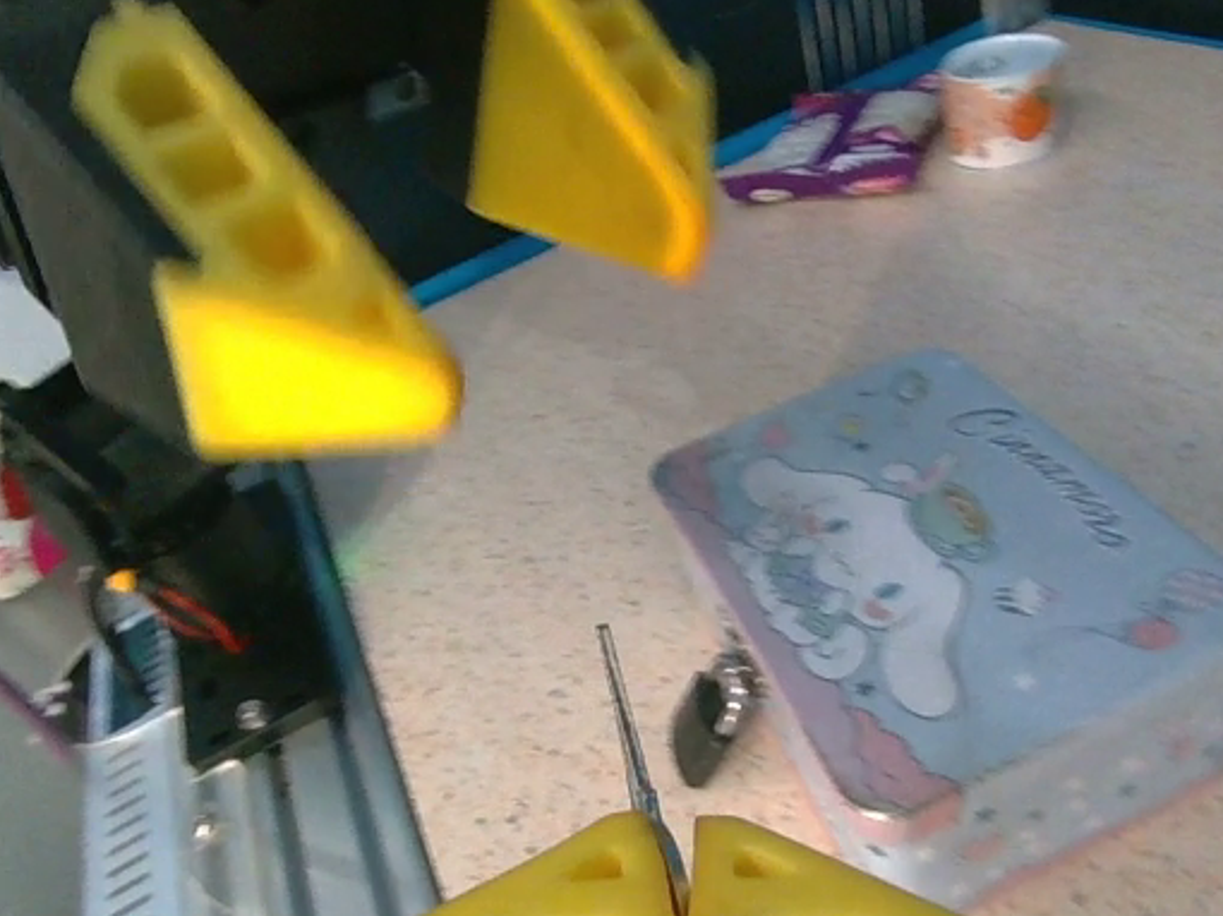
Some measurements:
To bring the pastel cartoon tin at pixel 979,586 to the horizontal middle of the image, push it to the left.
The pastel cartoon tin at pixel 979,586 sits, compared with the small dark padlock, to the right in the photo.
